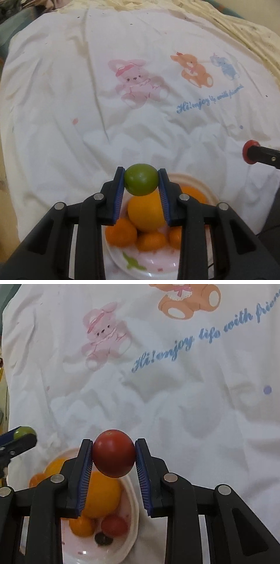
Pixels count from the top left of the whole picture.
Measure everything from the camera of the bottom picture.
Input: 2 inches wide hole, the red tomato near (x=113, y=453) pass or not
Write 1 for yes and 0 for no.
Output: 1
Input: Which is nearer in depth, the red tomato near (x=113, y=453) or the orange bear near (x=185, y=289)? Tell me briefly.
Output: The closer one is the red tomato.
